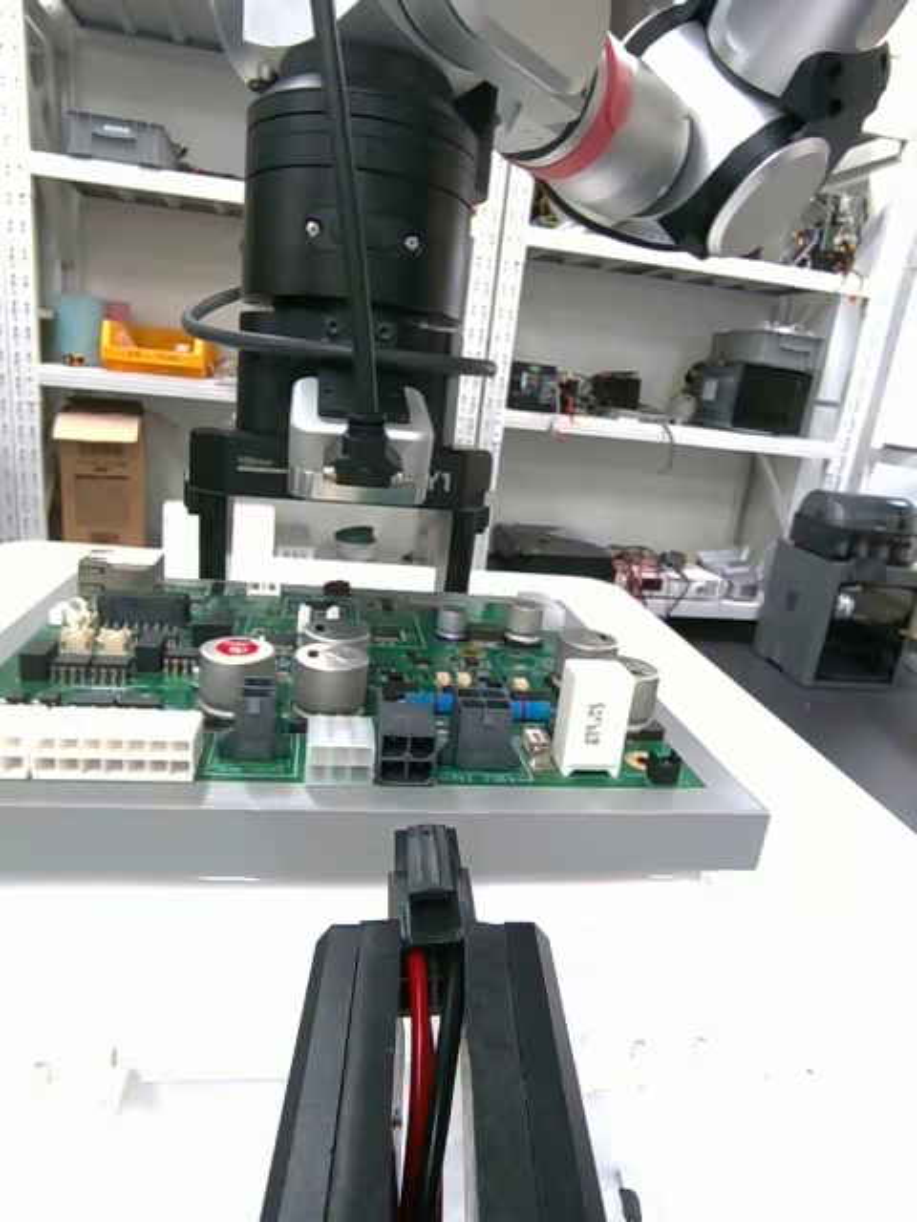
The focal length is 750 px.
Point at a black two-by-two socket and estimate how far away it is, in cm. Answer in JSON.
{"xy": [407, 736], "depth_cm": 15.9}
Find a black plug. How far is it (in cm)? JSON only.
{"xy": [432, 898], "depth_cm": 10.9}
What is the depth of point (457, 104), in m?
0.278
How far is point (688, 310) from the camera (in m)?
2.839
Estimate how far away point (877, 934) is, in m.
0.349
